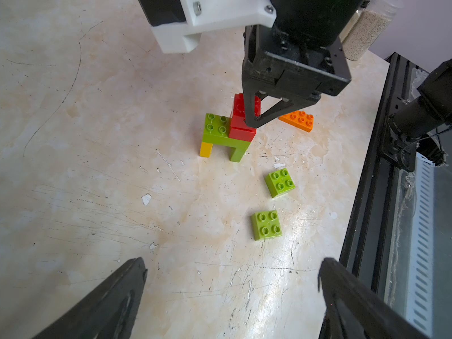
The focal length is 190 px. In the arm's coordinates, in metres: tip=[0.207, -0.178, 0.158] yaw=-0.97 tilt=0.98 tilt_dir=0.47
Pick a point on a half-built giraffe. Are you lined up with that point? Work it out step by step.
Half-built giraffe: at (238, 130)
Where the gripper would land if lowered vertically: (205, 271)
Offset right in the picture ≈ 0.026 m
Offset up in the picture ≈ 0.141 m
Picture right, in the arm's axes = (cos(yaw), sin(yaw)) = (cos(-0.97), sin(-0.97)) = (0.565, -0.825)
Picture up, in the arm's axes = (-sin(yaw), cos(yaw)) = (0.825, 0.565)
Move = offset right × picture right + offset up × picture up = 0.026 × (0.565, -0.825) + 0.141 × (0.825, 0.565) = (0.131, 0.058) m
Target = tip + move = (0.207, -0.178) + (0.131, 0.058) = (0.338, -0.120) m
Length of the move = √(0.131² + 0.058²) = 0.143 m
Lined up (within 0.02 m)? 0.143 ≥ 0.02, so no
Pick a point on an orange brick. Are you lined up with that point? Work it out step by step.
Orange brick: at (297, 119)
Where the gripper would land if lowered vertically: (205, 271)
Offset right in the picture ≈ 0.159 m
Offset up in the picture ≈ 0.233 m
Picture right, in the arm's axes = (cos(yaw), sin(yaw)) = (cos(-0.97), sin(-0.97)) = (0.565, -0.825)
Picture up, in the arm's axes = (-sin(yaw), cos(yaw)) = (0.825, 0.565)
Move = offset right × picture right + offset up × picture up = 0.159 × (0.565, -0.825) + 0.233 × (0.825, 0.565) = (0.282, 0.000) m
Target = tip + move = (0.207, -0.178) + (0.282, 0.000) = (0.489, -0.178) m
Length of the move = √(0.282² + 0.000²) = 0.282 m
Lined up (within 0.02 m)? 0.282 ≥ 0.02, so no
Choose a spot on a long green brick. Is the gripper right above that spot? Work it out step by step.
Long green brick: at (214, 131)
Where the gripper would land if lowered vertically: (205, 271)
Offset right in the picture ≈ -0.001 m
Offset up in the picture ≈ 0.147 m
Picture right, in the arm's axes = (cos(yaw), sin(yaw)) = (cos(-0.97), sin(-0.97)) = (0.565, -0.825)
Picture up, in the arm's axes = (-sin(yaw), cos(yaw)) = (0.825, 0.565)
Move = offset right × picture right + offset up × picture up = -0.001 × (0.565, -0.825) + 0.147 × (0.825, 0.565) = (0.121, 0.084) m
Target = tip + move = (0.207, -0.178) + (0.121, 0.084) = (0.328, -0.094) m
Length of the move = √(0.121² + 0.084²) = 0.147 m
Lined up (within 0.02 m)? 0.147 ≥ 0.02, so no
